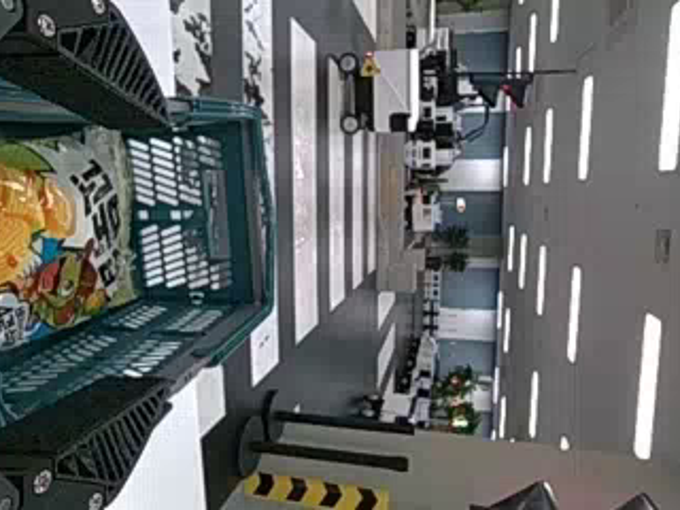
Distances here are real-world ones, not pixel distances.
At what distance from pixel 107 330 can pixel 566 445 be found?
6941 mm

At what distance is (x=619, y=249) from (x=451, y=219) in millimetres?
8795

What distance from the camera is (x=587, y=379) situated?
534.3cm

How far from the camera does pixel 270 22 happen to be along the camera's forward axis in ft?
8.832

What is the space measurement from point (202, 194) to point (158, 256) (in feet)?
0.290

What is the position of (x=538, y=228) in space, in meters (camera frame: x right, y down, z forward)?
(3.709, -0.499, 8.605)

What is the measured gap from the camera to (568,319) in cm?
635.1

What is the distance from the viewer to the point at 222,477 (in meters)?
2.280

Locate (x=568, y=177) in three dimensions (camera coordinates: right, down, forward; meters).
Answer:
(3.283, -1.119, 6.607)

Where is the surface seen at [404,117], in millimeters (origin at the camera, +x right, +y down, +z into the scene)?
(592, -1258, 4216)

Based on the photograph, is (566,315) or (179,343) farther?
(566,315)

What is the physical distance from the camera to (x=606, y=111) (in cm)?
498.9

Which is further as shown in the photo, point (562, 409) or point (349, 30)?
point (562, 409)

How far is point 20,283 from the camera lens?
0.982 ft

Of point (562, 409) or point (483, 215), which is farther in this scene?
point (483, 215)

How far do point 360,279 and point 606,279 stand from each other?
2.660 m

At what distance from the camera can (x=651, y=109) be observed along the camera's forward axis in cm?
387.1

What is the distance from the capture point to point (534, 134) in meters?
9.325

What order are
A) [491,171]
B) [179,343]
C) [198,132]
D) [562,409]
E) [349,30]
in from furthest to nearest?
1. [491,171]
2. [562,409]
3. [349,30]
4. [198,132]
5. [179,343]

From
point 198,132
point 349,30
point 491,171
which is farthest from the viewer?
point 491,171

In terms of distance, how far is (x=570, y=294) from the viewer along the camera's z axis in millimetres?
6220

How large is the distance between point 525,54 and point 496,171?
3.281 metres

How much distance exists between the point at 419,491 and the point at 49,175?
2.605 metres
